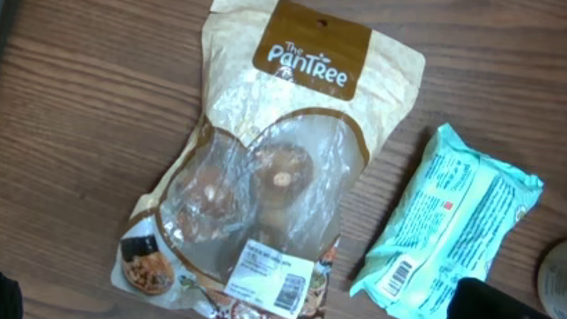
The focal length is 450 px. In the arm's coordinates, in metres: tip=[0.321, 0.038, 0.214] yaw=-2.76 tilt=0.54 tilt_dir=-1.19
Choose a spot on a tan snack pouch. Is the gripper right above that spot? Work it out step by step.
Tan snack pouch: at (230, 240)
Where the gripper would land: (228, 217)
Error right in the picture ~ 0.001 m
Error up in the picture ~ -0.014 m
Picture right, in the arm's axes = (cos(yaw), sin(yaw)) = (cos(-2.76), sin(-2.76)) = (-0.928, -0.372)
Picture up, in the arm's axes = (-sin(yaw), cos(yaw)) = (0.372, -0.928)
Move = error right * picture right + error up * picture up = 0.001 * (-0.928, -0.372) + (-0.014) * (0.372, -0.928) = (-0.006, 0.013) m
Goal = tip + move = (0.321, 0.038) + (-0.006, 0.013) = (0.315, 0.051) m
Distance to move = sqrt((-0.006)**2 + 0.013**2) = 0.014 m
Lined up (within 0.02 m)? 0.014 < 0.02, so yes
